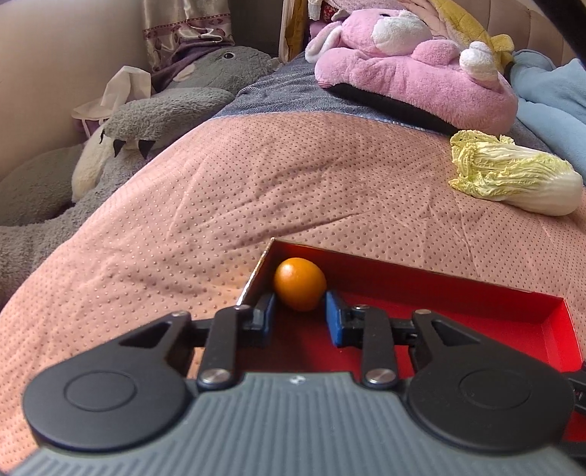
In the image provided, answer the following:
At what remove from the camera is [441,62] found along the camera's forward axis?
31.9 centimetres

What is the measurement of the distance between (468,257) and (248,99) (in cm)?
45.0

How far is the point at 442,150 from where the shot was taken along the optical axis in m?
0.325

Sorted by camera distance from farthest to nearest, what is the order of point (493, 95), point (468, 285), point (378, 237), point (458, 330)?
point (493, 95)
point (378, 237)
point (468, 285)
point (458, 330)

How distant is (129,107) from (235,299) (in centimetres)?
63.7

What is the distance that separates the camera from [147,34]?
34.78 inches

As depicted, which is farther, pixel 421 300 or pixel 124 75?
pixel 124 75

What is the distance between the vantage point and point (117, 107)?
734 mm

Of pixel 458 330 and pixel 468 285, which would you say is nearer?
pixel 458 330

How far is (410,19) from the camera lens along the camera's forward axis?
1.149 ft

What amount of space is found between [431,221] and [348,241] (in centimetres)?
8.8

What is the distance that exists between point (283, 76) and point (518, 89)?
847 mm

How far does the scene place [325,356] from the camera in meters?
0.139

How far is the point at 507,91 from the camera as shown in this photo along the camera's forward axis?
0.971ft

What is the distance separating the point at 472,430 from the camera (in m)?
0.038

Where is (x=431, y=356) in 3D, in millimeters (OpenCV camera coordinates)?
(38, 33, 67)

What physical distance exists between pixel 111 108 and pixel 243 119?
704 mm

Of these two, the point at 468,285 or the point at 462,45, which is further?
the point at 462,45

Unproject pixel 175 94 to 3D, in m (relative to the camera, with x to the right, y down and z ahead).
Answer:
(-0.313, -0.373, 0.631)

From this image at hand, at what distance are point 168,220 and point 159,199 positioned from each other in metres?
0.032

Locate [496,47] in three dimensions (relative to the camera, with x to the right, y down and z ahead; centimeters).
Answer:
(72.0, -66.7, 62.5)

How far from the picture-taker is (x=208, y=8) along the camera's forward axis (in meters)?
0.881

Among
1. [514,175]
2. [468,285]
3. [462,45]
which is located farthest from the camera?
[462,45]
